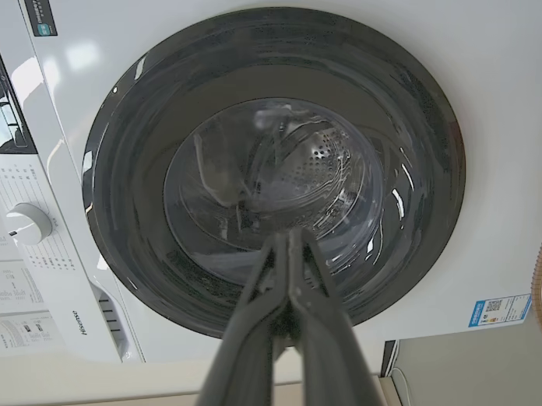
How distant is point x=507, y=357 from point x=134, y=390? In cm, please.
Just about 123.9 cm.

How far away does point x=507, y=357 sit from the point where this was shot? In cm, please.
Somewhere near 85.3 cm.

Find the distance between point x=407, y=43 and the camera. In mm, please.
Point x=407, y=43 sits about 465 mm away.

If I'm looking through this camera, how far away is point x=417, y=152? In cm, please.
That's 51.5 cm.

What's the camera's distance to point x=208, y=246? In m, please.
I'd say 0.631 m.

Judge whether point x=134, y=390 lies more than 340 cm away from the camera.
no

